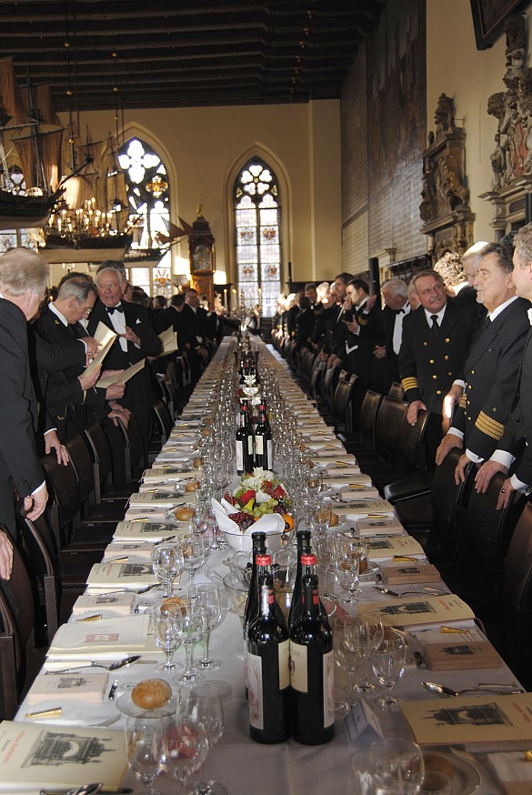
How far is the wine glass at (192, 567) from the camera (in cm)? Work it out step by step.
Edges: (189, 534), (194, 598)
Actual size ≈ 19.0 cm
Apparent size = √((194 − 189)² + (598 − 534)²) = 64 px
Focal length ≈ 780 px
Distance = focal length × actual size ÷ apparent size = 780 × 19.0 ÷ 64 = 231.6 cm
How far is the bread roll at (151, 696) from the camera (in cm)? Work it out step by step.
Edges: (130, 694), (172, 694)
Actual size ≈ 8.1 cm
Apparent size = 172 − 130 = 42 px
Distance = focal length × actual size ÷ apparent size = 780 × 8.1 ÷ 42 = 150.4 cm
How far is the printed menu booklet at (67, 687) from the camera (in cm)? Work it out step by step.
Edges: (28, 691), (108, 686)
Actual size ≈ 18.0 cm
Apparent size = √((108 − 28)² + (691 − 686)²) = 80 px
Distance = focal length × actual size ÷ apparent size = 780 × 18.0 ÷ 80 = 175.5 cm
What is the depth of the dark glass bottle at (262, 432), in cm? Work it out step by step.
Edges: (264, 402), (264, 470)
Actual size ≈ 33.3 cm
Apparent size = 470 − 402 = 68 px
Distance = focal length × actual size ÷ apparent size = 780 × 33.3 ÷ 68 = 382.0 cm
